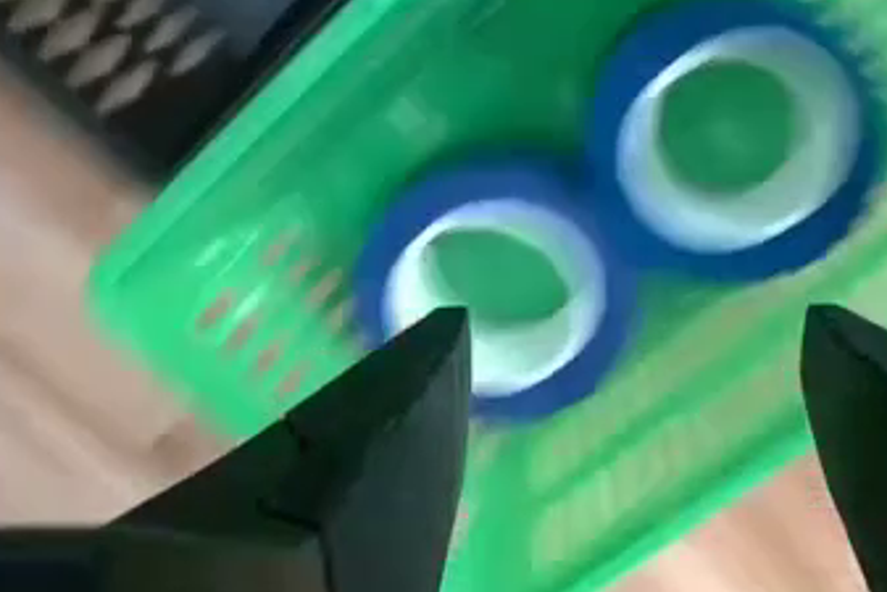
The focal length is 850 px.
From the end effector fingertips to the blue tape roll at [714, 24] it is 0.076 metres.
